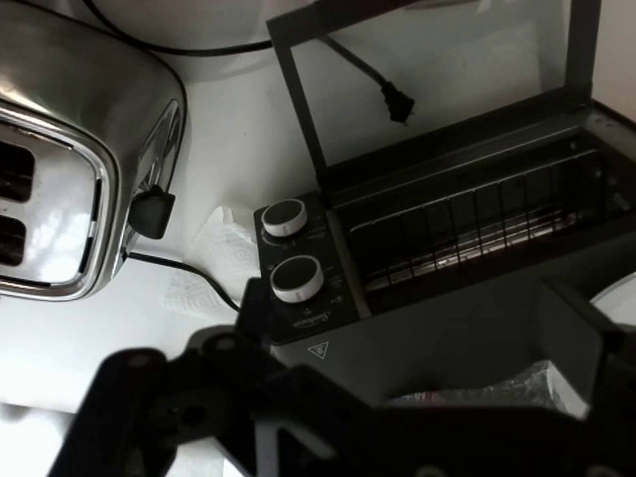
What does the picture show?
A robot gripper's view of an open black toaster oven beside a silver toaster on a white surface.
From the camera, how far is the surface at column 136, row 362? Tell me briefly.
10.5 centimeters or so.
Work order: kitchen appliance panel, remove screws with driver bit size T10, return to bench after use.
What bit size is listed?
T10
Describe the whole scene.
A black toaster oven with its glass door open sits on a white surface, next to a shiny metal slot toaster. A paper towel and black cords lie around them, and a loose plug is seen through the glass door. Dark gripper parts fill the bottom of the view.
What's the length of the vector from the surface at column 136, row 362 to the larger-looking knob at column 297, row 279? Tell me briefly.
approx 27.5 centimeters
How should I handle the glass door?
Move it gently by its frame, and make sure the oven is cool first.
